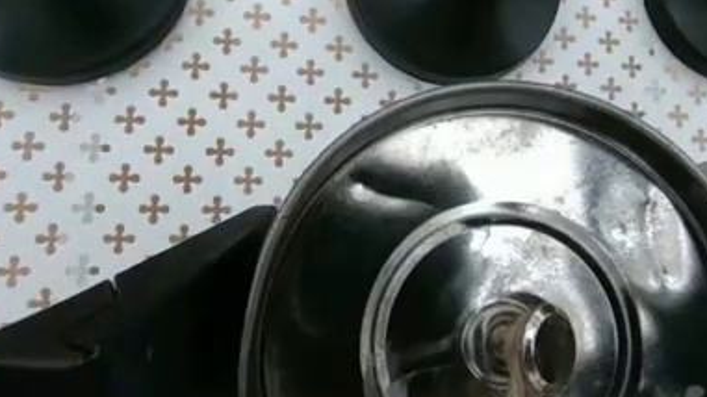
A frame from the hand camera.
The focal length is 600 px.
How far apart are the jaw tips and the squat shiny silver candle holder at pixel (x=509, y=290) (m)? Format: JSON
=> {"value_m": 0.03}
